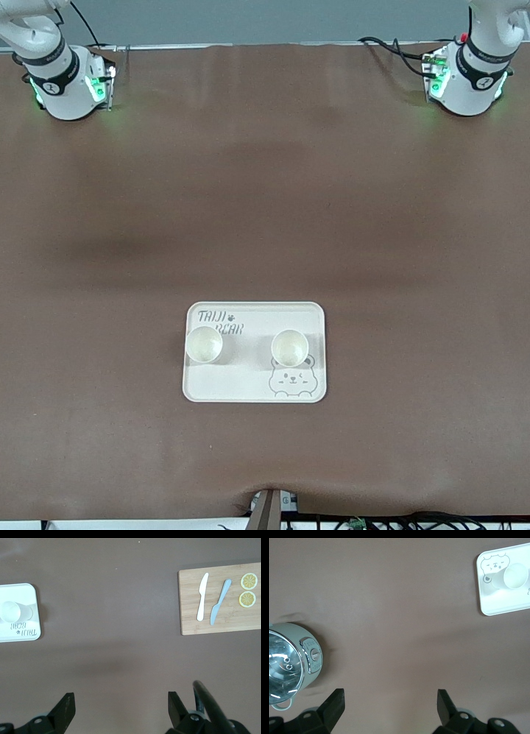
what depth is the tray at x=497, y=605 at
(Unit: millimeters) 576
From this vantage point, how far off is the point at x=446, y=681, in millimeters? 627
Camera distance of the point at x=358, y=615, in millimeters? 577
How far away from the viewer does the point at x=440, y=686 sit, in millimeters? 630
